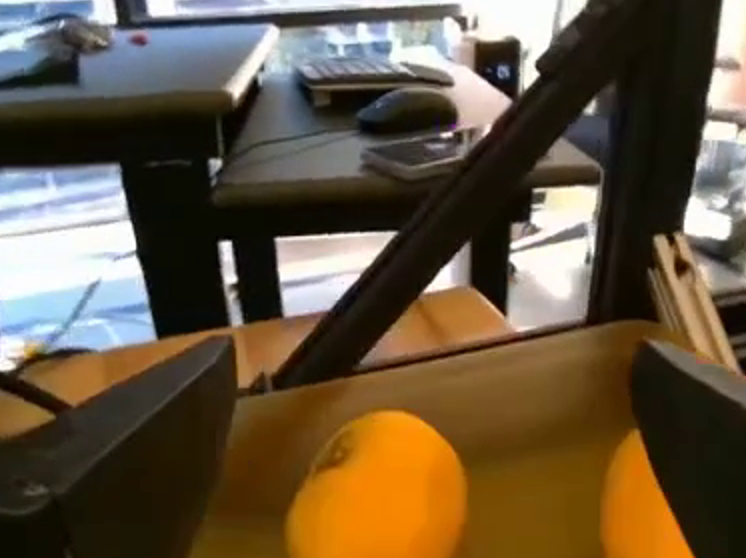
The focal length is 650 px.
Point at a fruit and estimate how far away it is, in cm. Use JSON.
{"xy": [379, 505], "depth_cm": 23.5}
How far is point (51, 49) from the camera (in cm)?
69.8
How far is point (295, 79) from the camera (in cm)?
95.3
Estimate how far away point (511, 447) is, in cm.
32.1
